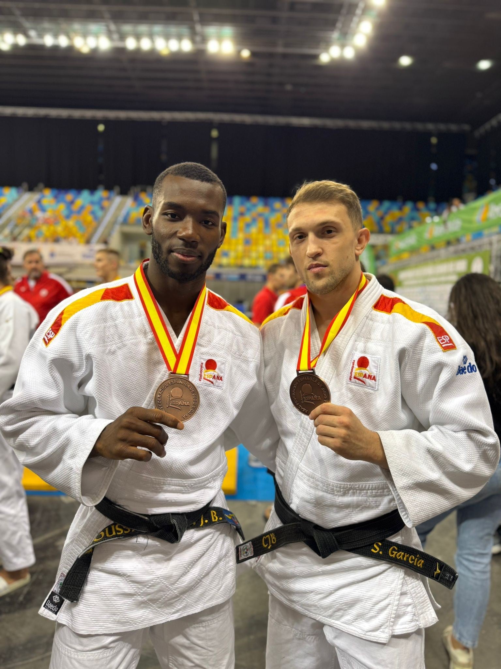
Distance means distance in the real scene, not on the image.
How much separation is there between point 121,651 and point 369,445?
0.78 m

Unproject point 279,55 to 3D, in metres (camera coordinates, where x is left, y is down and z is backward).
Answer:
(-0.60, -5.81, -10.20)

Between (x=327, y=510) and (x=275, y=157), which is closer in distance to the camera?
(x=327, y=510)

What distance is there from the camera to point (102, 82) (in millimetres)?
12070

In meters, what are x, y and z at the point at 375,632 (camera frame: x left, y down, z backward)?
(-0.30, 0.71, -1.17)

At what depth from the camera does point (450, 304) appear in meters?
2.18

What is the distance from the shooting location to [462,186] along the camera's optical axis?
14.3 meters

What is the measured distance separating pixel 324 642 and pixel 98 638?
60 centimetres

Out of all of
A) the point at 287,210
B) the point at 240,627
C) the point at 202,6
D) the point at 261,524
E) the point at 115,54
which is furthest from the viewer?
the point at 115,54

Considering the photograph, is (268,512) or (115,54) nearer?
(268,512)

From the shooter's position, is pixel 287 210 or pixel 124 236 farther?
pixel 124 236

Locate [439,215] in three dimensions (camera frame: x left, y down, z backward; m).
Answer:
(-5.24, -3.29, -13.59)

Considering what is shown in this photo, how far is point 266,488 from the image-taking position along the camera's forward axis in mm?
3736

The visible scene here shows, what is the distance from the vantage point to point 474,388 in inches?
46.1

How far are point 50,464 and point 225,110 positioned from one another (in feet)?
46.8

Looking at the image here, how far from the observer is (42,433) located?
1105 mm

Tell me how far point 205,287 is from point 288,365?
1.04ft

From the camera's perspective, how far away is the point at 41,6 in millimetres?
8758

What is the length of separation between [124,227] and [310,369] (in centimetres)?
1245

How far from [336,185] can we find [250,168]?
13729 mm

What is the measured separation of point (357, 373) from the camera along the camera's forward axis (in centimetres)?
124

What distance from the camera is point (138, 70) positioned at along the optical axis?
1130 cm

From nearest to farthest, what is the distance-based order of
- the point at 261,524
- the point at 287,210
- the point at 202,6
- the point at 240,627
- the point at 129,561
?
the point at 129,561
the point at 287,210
the point at 240,627
the point at 261,524
the point at 202,6
